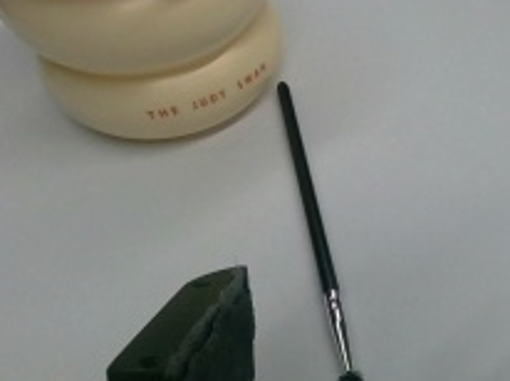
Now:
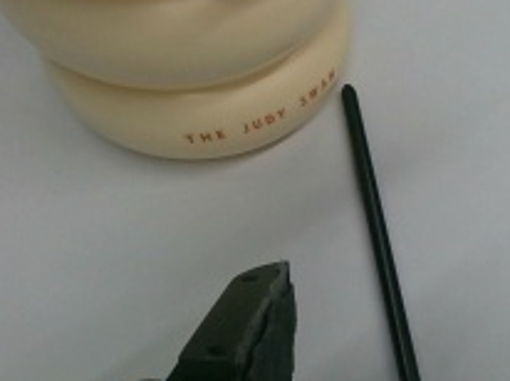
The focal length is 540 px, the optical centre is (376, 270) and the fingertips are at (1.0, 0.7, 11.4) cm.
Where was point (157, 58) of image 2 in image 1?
[117, 43]
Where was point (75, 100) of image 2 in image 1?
[59, 94]
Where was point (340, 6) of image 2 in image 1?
[267, 8]
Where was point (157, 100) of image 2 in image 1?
[122, 84]
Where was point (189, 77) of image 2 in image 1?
[144, 59]
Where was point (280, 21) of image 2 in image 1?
[214, 14]
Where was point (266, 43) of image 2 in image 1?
[202, 31]
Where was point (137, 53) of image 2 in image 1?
[102, 39]
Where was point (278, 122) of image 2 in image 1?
[221, 101]
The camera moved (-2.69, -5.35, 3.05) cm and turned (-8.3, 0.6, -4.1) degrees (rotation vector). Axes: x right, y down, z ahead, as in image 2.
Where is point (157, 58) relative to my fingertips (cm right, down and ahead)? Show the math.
In image 1: (117, 43)
Lens distortion: small
With the camera's turn undone = (117, 43) rotated by (8.3, -0.6, 4.1) degrees = (110, -78)
Shift in y = -78 - 58 = -136 px
Pixels from centre = -78 - 270 = -348 px
Depth = (focal length * move down - pixels from centre * move ahead) / shift = (540 * (-5.35) - (-348) * 3.05) / (-136) = (-2889 - (-1061.4)) / (-136) = -1827.6 / (-136) = 13.4 cm
Right of the camera = (x - centre x) * depth / focal length = (157 - 376) * 13.4 / 540 = -5.4 cm
Down from the camera = (y - centre y) * depth / focal length = (58 - 270) * 13.4 / 540 = -5.3 cm
From the fingertips = (right, down, depth) - fingertips = (-5.4, -5.3, 13.4) - (1.0, 0.7, 11.4) = (-6.4, -6.0, 2.0) cm
Between the fingers? no
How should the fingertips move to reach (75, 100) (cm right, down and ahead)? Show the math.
In image 1: (59, 94)
Lens distortion: small
With the camera's turn undone = (59, 94) rotated by (8.3, -0.6, 4.1) degrees = (48, -24)
Shift in y = -24 - 100 = -124 px
Pixels from centre = -24 - 270 = -294 px
Depth = (focal length * move down - pixels from centre * move ahead) / shift = (540 * (-5.35) - (-294) * 3.05) / (-124) = (-2889 - (-896.7)) / (-124) = -1992.3 / (-124) = 16.1 cm
Right of the camera = (x - centre x) * depth / focal length = (75 - 376) * 16.1 / 540 = -9.0 cm
Down from the camera = (y - centre y) * depth / focal length = (100 - 270) * 16.1 / 540 = -5.1 cm
From the fingertips = (right, down, depth) - fingertips = (-9.0, -5.1, 16.1) - (1.0, 0.7, 11.4) = (-10.0, -5.8, 4.7) cm
Between the fingers? no
